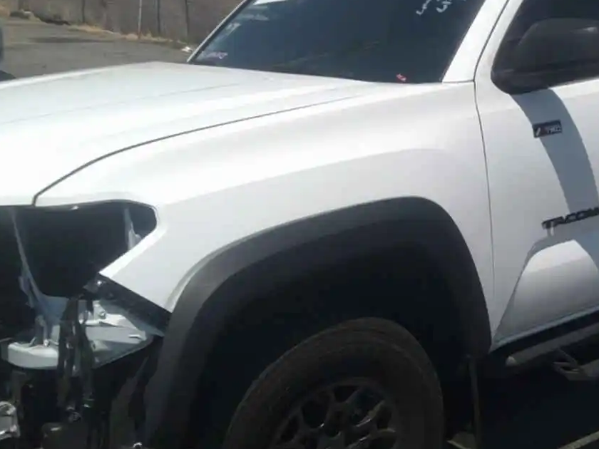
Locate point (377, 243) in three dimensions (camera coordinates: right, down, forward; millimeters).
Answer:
(233, 56, 3169)

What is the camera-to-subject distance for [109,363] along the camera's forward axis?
2.86m

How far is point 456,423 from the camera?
437 centimetres

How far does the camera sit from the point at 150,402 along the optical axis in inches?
113

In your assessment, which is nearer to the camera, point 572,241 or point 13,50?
point 572,241

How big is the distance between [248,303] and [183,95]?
98 cm

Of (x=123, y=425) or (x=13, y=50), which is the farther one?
(x=13, y=50)

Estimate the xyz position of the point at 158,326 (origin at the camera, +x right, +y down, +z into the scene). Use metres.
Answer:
(-0.36, 0.27, 2.86)

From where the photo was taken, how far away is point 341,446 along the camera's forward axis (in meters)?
3.34

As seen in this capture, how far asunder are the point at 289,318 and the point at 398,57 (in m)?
1.11

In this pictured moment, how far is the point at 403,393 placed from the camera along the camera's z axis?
339 cm

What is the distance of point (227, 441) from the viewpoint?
119 inches

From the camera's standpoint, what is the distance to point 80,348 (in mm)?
2840

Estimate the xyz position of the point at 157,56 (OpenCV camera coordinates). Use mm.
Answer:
(-2069, -2472, 16213)

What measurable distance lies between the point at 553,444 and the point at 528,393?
515mm

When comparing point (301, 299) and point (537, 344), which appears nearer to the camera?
point (301, 299)

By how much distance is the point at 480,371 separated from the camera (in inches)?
146

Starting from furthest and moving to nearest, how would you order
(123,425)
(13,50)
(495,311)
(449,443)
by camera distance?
(13,50) > (449,443) > (495,311) > (123,425)

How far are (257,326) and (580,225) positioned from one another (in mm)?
1302

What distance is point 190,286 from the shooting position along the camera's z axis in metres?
2.86

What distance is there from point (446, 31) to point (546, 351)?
119 centimetres

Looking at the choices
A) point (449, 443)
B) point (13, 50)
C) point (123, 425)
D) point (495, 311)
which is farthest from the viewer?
point (13, 50)

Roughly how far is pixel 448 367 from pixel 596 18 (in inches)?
57.6
